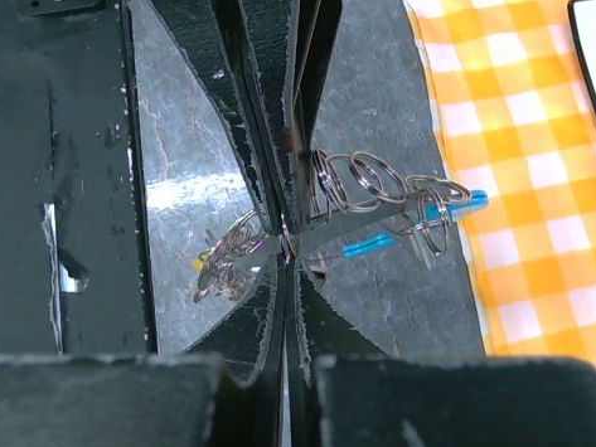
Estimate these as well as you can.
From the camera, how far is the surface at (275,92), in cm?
11.9 cm
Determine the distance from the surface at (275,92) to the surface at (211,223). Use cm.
25.4 cm
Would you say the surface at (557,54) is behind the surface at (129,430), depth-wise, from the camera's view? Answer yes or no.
yes
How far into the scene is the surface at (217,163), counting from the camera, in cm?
37.2 cm
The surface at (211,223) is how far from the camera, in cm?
36.4 cm
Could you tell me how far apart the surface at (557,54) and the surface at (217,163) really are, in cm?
27.5 cm
